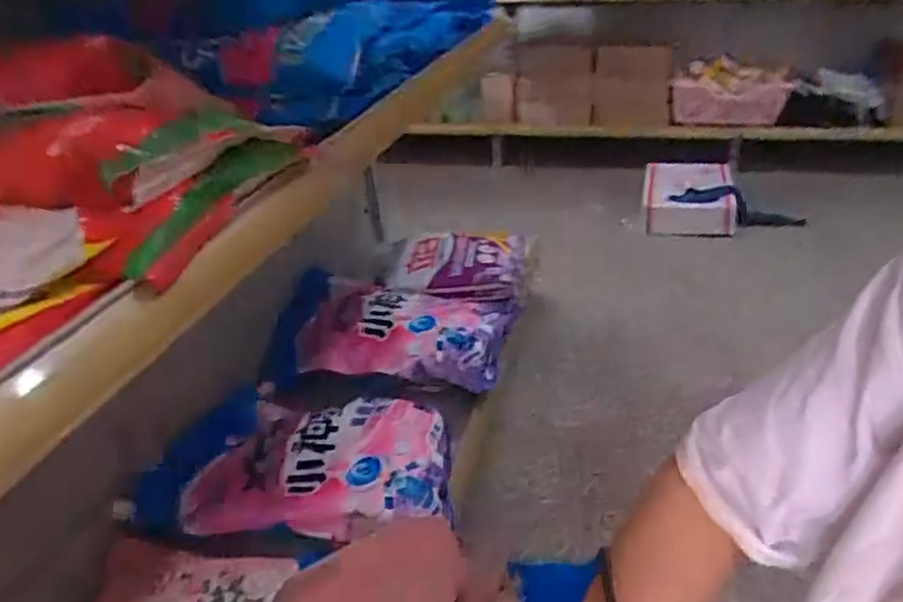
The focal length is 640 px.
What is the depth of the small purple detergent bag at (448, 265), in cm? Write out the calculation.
Opposite edges: (391, 263), (527, 268)
Actual size: about 29.0 cm
Size in the image = sqrt((527 - 391)^2 + (268 - 263)^2) = 136 px
Depth = focal length * actual size / size in the image = 640 * 29.0 / 136 = 136.5 cm
